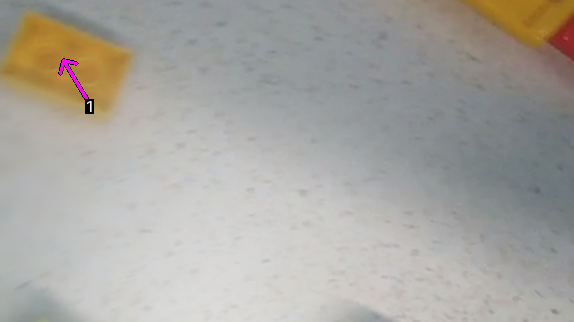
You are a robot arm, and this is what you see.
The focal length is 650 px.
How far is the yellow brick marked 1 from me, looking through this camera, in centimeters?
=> Roughly 28 centimetres
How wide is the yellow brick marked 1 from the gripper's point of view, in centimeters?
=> Roughly 3 centimetres
